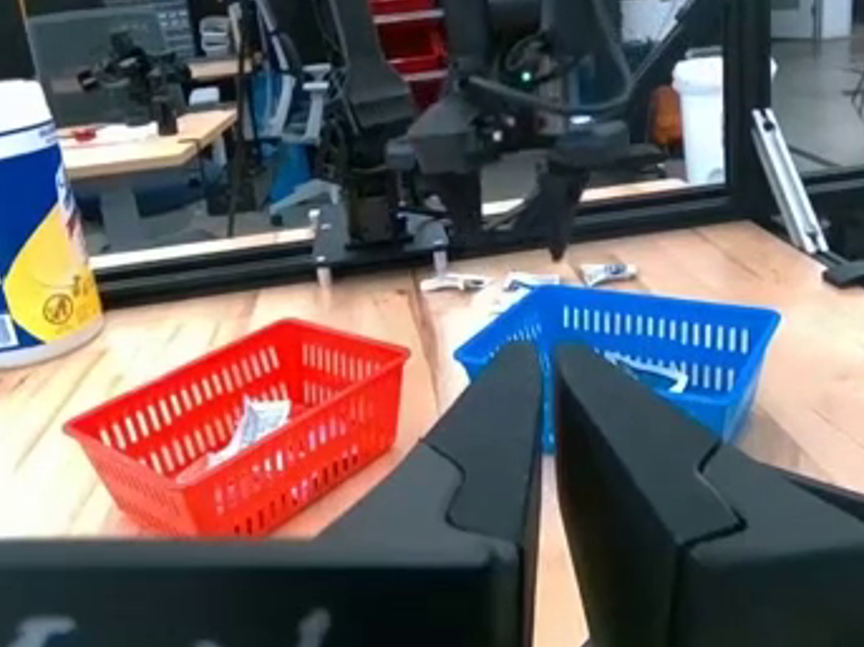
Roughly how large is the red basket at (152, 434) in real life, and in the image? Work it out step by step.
Real size ≈ 15.5 cm
Opposite edges: (117, 501), (400, 365)
Size in pixels = √((400 − 117)² + (501 − 365)²) = 314 px
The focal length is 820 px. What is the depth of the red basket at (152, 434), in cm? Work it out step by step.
Depth = focal length × real size ÷ size in pixels = 820 × 15.5 ÷ 314 = 40.5 cm
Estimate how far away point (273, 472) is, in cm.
39.3
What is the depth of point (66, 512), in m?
0.44
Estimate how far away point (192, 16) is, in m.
3.97
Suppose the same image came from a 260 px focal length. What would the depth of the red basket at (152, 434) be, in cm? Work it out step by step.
Depth = focal length × real size ÷ size in pixels = 260 × 15.5 ÷ 314 = 12.8 cm
